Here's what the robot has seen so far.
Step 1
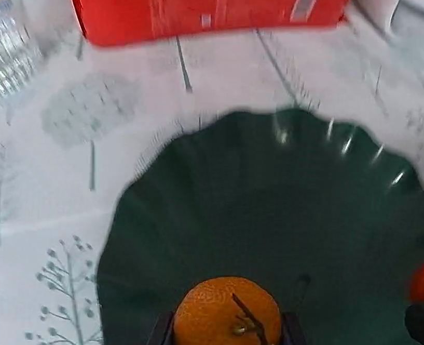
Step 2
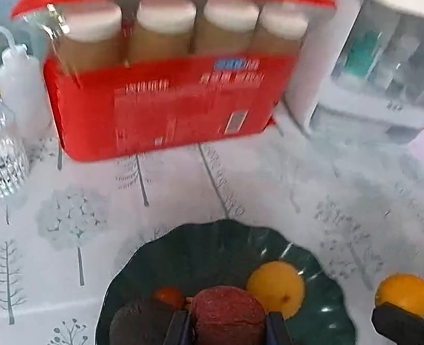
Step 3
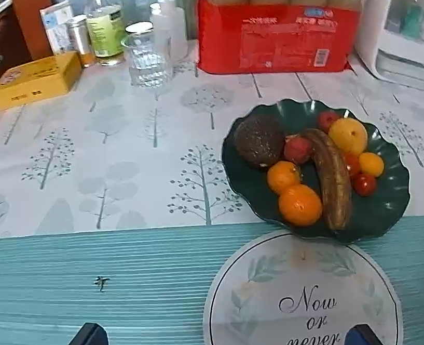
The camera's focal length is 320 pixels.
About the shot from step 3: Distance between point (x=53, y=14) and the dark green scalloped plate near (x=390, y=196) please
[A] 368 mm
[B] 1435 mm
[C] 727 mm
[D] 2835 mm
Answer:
C
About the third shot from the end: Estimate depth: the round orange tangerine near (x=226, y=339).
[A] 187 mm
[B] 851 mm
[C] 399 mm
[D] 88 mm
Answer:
D
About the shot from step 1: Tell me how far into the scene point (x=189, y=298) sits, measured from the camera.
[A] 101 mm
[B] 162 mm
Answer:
A
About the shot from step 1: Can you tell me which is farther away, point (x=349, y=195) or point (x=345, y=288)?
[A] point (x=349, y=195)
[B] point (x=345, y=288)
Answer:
A
